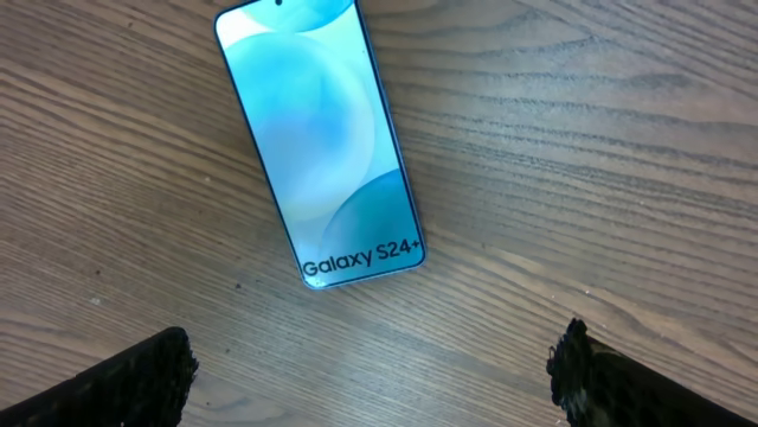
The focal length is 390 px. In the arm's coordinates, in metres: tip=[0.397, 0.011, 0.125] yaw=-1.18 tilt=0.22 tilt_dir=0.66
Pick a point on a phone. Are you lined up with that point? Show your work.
Phone: at (293, 42)
Going straight down, the gripper lands at: (392, 221)
Error right in the image ≈ -0.051 m
Error up in the image ≈ 0.091 m
Image right, in the arm's axes = (cos(yaw), sin(yaw)) = (cos(-1.18), sin(-1.18)) = (0.381, -0.925)
Image up, in the arm's axes = (-sin(yaw), cos(yaw)) = (0.925, 0.381)
Move = error right * image right + error up * image up = -0.051 * (0.381, -0.925) + 0.091 * (0.925, 0.381) = (0.065, 0.082) m
New position = tip + move = (0.397, 0.011) + (0.065, 0.082) = (0.462, 0.093) m
Length of the move = sqrt(0.065^2 + 0.082^2) = 0.105 m
Lined up (within 0.02 m)? 0.105 >= 0.02, so no
